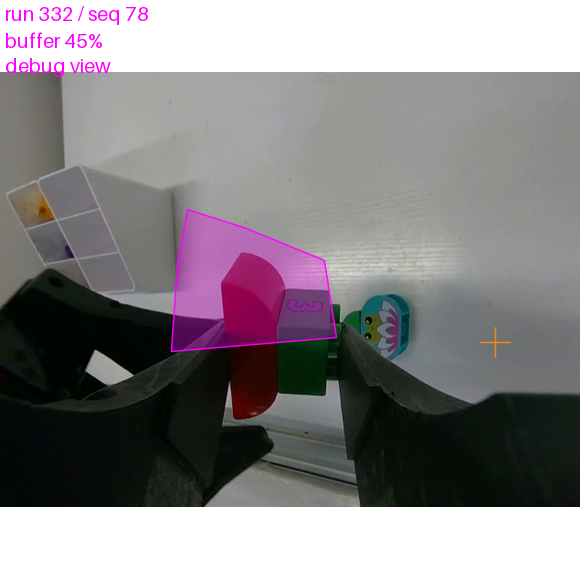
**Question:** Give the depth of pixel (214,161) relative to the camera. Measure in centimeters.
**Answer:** Approximately 47.0 cm.

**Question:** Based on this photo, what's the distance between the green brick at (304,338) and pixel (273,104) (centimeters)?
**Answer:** About 37.7 cm.

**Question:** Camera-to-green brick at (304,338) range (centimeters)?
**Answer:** The camera is 12.8 cm from the green brick at (304,338).

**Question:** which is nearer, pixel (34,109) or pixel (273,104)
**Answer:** That would be pixel (273,104).

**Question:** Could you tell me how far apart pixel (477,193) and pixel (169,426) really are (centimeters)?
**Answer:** That's roughly 32.1 cm.

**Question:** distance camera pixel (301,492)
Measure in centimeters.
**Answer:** Estimated at 40.8 cm.

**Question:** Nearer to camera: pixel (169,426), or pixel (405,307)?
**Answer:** Pixel (169,426).

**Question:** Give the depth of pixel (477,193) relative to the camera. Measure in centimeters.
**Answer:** Looks like 31.2 cm.

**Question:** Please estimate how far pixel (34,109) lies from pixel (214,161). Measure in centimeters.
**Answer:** About 47.8 cm apart.

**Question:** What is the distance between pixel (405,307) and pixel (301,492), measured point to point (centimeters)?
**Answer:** Straight line: 25.0 cm.

